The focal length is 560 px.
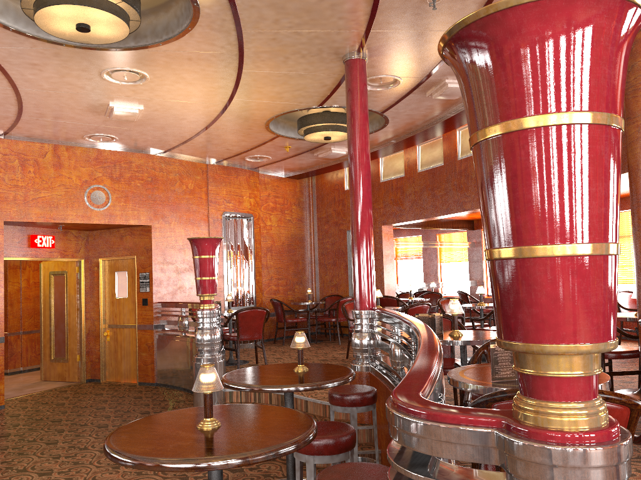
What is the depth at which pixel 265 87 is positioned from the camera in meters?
5.94

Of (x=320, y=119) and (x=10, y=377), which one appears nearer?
(x=320, y=119)

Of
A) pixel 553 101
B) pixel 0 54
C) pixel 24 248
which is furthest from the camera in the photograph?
pixel 24 248

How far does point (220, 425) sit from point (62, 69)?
4328mm

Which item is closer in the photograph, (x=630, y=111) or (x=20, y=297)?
(x=630, y=111)

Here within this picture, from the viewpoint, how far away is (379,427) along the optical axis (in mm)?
4525

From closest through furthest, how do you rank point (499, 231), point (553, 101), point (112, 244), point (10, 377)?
point (553, 101) < point (499, 231) < point (112, 244) < point (10, 377)

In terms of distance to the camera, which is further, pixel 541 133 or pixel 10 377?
pixel 10 377

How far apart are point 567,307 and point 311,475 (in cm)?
215

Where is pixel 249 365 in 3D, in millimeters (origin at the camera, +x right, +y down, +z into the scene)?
(-957, 1596, 7479)

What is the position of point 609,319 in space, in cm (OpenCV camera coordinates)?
(51, 13, 99)

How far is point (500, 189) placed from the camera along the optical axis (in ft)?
3.37

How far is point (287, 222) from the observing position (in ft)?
35.9

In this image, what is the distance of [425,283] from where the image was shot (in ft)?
35.3

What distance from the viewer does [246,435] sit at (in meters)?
2.13

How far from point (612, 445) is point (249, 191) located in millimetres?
9374

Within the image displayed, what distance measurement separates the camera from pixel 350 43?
488 centimetres

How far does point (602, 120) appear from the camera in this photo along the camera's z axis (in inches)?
38.0

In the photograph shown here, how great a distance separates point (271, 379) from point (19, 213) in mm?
5743

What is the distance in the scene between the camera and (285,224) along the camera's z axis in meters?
10.9

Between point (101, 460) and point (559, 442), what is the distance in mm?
4874

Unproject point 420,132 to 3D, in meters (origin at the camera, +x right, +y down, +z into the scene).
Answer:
(1.42, -1.63, 7.82)

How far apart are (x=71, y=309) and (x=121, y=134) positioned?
3.24 meters
